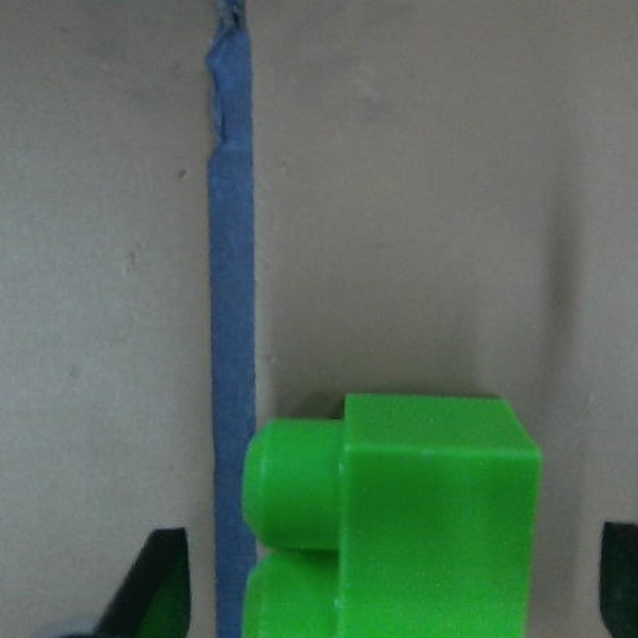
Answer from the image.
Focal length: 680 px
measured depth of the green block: 12.9 cm
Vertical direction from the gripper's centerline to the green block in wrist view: Up
